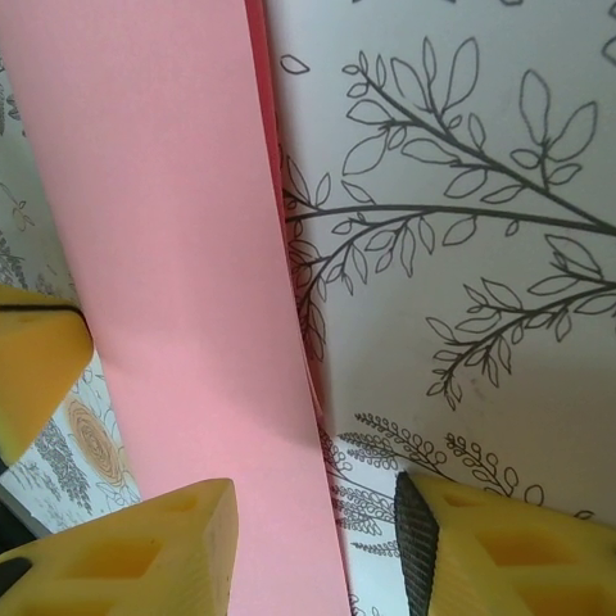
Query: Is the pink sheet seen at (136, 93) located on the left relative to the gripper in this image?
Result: Yes
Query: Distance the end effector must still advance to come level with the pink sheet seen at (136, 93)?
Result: Something like 38 millimeters.
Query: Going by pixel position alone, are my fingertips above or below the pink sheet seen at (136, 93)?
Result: In the photo, the fingertips are below the pink sheet seen at (136, 93).
